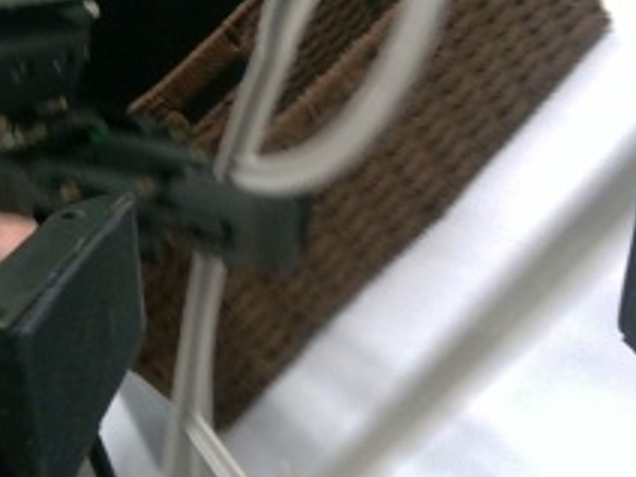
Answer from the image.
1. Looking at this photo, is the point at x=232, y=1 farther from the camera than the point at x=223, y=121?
Yep
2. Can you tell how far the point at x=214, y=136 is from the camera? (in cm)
Approx. 59.2 cm
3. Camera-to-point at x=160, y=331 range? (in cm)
Approx. 35.6 cm
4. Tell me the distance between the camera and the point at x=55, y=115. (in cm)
Approx. 23.7 cm
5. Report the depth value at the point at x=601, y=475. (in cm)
Approx. 25.6 cm
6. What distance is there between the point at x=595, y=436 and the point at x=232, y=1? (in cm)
Approx. 101.2 cm
